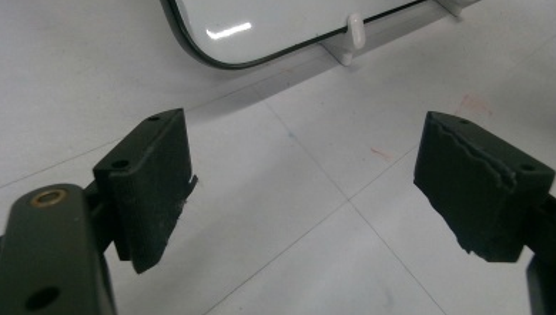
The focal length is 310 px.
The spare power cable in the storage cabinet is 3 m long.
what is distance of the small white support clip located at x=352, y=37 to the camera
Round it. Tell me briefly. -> The small white support clip located at x=352, y=37 sits about 0.20 m away.
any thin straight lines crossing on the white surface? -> Yes, there are.
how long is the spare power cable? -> 3 m
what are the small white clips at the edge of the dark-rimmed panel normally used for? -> They're normally used to hold or prop up a panel.
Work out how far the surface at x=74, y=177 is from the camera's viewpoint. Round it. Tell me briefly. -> Close to 0.14 m.
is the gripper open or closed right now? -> The gripper is open, with a wide gap between its jaws.
